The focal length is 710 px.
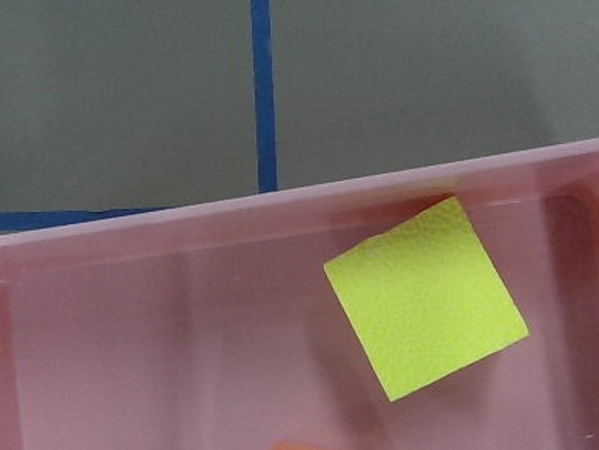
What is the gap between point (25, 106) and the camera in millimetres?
394

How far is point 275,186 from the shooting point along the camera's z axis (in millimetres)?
362

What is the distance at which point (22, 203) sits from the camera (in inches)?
15.45

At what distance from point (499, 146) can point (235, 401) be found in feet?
0.593

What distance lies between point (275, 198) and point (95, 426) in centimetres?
19.0

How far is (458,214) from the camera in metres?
0.280

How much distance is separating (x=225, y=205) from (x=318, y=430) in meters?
0.144

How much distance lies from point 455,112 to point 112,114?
18.1 centimetres

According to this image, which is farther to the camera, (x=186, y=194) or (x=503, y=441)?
(x=186, y=194)

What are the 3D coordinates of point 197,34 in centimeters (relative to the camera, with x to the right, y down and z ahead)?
(-5.4, -10.1, 37.3)

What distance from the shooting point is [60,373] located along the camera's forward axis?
38.0 centimetres

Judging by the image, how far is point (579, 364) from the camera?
326 millimetres

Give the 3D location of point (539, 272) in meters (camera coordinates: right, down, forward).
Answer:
(0.112, 0.022, 0.330)

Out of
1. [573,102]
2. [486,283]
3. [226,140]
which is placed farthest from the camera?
[226,140]

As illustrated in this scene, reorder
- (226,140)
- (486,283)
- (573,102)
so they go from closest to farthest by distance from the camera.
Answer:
(486,283), (573,102), (226,140)

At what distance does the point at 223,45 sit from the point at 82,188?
10.9cm

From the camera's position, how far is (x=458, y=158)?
342 mm

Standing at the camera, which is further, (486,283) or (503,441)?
(503,441)

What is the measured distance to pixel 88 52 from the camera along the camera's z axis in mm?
386

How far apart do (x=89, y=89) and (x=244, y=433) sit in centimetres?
20.0

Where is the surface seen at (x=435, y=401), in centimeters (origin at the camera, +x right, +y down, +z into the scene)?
(6.4, 8.4, 33.8)

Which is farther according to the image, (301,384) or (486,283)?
(301,384)

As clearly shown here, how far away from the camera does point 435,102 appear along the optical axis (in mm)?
345
